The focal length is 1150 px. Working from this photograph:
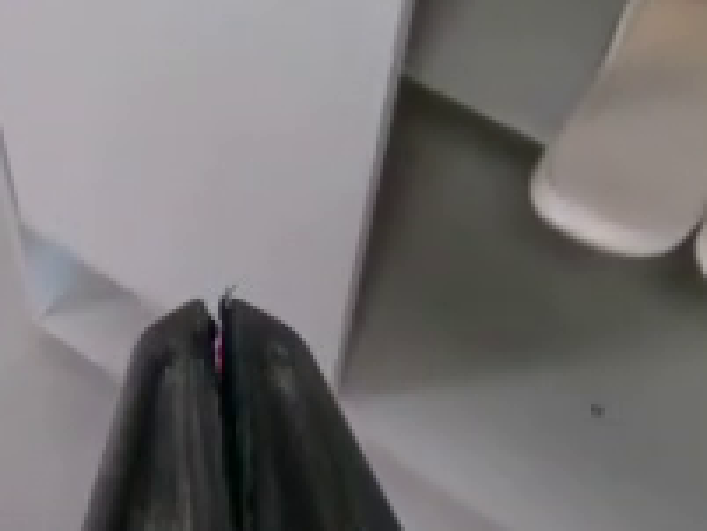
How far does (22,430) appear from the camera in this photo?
910 millimetres

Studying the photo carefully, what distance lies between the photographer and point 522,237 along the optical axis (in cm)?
88.4

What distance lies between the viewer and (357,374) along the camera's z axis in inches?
33.21

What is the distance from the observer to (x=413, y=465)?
822mm

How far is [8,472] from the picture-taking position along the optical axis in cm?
89.2
